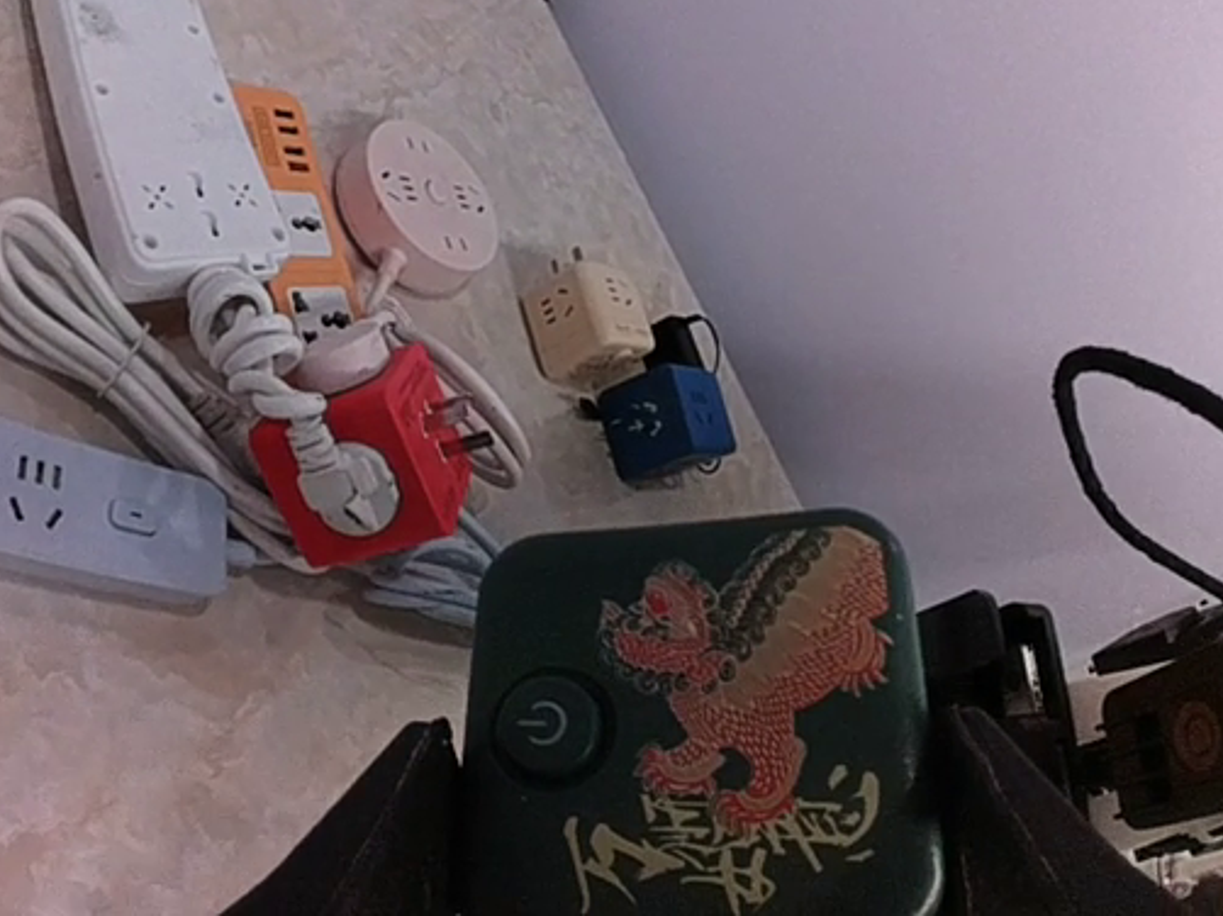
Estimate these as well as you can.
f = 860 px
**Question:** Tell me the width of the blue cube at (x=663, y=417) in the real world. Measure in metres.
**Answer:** around 0.077 m

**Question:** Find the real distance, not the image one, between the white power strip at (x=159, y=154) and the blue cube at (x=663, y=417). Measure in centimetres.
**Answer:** around 33.4 cm

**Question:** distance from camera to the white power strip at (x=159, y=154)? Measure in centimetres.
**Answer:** around 28.6 cm

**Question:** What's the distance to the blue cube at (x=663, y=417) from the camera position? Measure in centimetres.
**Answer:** around 53.2 cm

